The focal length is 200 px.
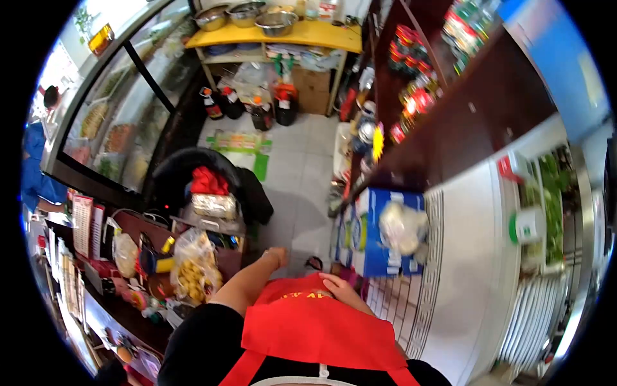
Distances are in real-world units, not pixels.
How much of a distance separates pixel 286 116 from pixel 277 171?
429 millimetres

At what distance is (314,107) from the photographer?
1559mm

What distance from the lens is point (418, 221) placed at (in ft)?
1.763

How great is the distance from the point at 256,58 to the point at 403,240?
1327mm

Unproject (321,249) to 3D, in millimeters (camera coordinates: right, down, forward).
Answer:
(3, 452, 1295)

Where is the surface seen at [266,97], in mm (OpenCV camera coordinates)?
(-383, -606, 1264)

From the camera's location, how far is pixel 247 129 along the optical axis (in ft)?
5.011

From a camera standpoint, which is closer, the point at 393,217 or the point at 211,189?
the point at 393,217

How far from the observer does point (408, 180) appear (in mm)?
646

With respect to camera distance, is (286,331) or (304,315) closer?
(286,331)

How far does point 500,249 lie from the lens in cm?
27.3

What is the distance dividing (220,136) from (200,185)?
2.634 feet

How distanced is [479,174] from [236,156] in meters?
1.533

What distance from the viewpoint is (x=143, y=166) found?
93.6cm

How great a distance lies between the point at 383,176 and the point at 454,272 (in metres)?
0.391

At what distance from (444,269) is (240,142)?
1557 millimetres

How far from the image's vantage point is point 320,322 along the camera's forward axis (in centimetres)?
23.9

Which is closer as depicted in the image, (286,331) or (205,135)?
(286,331)

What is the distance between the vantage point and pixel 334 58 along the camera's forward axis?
1.054 meters

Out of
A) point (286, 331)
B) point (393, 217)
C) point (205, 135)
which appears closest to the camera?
point (286, 331)

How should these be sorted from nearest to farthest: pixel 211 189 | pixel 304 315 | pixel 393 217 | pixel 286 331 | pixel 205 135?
pixel 286 331
pixel 304 315
pixel 393 217
pixel 211 189
pixel 205 135

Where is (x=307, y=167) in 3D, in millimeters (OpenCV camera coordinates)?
(-94, -118, 1460)

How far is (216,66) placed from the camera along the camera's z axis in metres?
1.113
